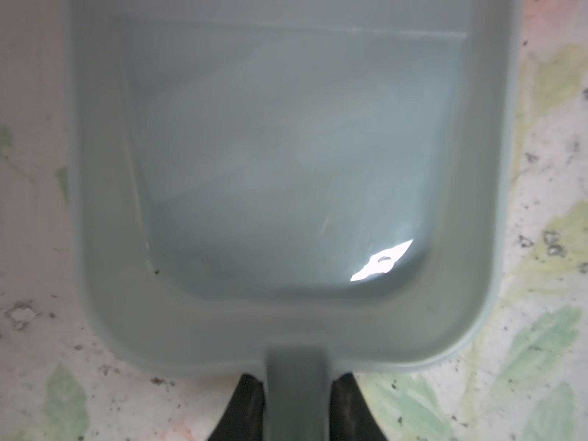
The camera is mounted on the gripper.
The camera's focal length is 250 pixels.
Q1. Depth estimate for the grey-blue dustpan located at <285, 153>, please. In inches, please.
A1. 3.5

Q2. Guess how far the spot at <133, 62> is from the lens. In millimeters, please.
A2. 84

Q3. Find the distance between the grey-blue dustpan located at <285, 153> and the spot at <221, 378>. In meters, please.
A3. 0.087

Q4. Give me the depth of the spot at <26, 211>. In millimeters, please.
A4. 92

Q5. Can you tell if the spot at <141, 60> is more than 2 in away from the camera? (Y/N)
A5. Y

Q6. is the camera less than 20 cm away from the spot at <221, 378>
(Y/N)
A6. Y

